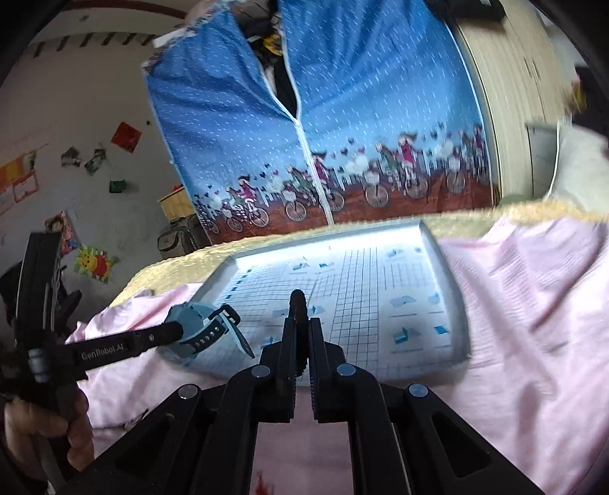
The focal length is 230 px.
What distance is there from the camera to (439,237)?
0.304m

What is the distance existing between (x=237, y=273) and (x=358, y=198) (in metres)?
0.671

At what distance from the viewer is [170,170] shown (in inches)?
88.52

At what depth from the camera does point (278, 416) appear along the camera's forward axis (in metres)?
0.060

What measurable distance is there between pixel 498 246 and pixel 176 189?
5.672ft

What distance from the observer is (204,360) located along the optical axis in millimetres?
259

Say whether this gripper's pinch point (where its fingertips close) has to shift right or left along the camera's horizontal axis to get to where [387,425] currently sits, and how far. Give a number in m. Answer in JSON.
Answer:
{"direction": "right", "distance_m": 0.021}

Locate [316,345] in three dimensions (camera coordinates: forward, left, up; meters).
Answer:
(0.092, -0.006, -0.033)

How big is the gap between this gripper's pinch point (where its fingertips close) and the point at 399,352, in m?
0.114

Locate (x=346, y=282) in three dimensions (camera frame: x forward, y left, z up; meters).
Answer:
(0.301, -0.059, -0.023)

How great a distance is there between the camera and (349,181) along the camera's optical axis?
88.7cm

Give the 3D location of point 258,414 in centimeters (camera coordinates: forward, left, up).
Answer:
(6.0, 1.3, -4.6)

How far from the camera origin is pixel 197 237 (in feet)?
4.428

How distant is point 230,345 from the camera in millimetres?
268

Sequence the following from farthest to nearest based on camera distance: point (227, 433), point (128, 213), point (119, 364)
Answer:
point (128, 213) → point (119, 364) → point (227, 433)

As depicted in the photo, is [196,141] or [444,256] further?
[196,141]

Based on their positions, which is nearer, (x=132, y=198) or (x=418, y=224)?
(x=418, y=224)

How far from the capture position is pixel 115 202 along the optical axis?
65.35 inches

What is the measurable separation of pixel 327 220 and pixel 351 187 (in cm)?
18.9

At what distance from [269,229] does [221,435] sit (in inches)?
44.30

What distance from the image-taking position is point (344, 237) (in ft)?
1.207

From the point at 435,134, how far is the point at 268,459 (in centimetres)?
99.9

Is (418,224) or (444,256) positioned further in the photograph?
(418,224)

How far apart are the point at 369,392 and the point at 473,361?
0.155 metres

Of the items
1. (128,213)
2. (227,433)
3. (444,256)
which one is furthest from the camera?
(128,213)

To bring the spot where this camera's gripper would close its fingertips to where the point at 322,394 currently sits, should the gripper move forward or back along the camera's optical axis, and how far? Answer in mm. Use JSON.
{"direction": "back", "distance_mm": 64}

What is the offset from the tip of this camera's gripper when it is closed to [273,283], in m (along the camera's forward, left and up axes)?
(0.225, 0.043, 0.008)
